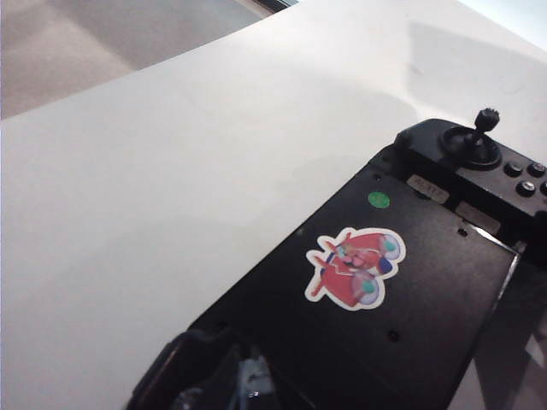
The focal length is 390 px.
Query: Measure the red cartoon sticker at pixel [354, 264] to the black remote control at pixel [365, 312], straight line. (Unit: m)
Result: approx. 0.021 m
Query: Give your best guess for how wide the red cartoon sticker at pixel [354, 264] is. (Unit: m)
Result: approx. 0.035 m
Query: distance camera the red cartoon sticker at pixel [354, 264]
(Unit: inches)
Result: approx. 6.3 in
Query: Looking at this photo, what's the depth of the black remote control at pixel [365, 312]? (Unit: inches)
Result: approx. 5.7 in
